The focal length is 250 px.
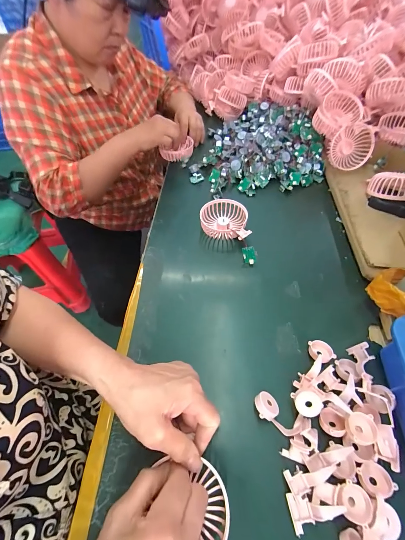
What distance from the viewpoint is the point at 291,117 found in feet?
2.03

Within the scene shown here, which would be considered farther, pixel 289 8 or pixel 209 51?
pixel 209 51

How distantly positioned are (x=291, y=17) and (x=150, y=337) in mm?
927

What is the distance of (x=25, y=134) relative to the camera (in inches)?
20.55

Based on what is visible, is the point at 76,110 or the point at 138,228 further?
the point at 138,228

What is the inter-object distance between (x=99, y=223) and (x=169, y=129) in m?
0.37

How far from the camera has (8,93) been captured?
19.85 inches

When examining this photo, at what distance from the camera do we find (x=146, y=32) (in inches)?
35.30

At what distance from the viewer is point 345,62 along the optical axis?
1.702 ft

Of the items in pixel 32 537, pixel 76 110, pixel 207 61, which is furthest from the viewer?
pixel 207 61

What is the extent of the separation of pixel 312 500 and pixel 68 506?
0.784 feet

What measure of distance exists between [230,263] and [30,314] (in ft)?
0.99

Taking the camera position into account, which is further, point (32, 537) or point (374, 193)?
point (374, 193)

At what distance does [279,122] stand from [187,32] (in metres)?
0.50

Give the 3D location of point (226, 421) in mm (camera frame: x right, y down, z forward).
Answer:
(28, 183, 302)

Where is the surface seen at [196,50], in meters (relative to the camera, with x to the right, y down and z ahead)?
(-0.020, -0.730, 0.830)

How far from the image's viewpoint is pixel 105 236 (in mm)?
775

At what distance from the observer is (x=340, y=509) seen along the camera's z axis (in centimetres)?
22.8

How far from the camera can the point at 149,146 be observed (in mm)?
568

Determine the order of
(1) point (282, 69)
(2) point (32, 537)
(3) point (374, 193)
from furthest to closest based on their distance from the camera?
(1) point (282, 69) → (3) point (374, 193) → (2) point (32, 537)

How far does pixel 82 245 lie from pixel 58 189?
0.787ft

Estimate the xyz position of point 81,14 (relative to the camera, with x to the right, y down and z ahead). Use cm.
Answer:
(-24.0, -50.8, 49.6)

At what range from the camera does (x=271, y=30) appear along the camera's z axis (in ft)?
2.40
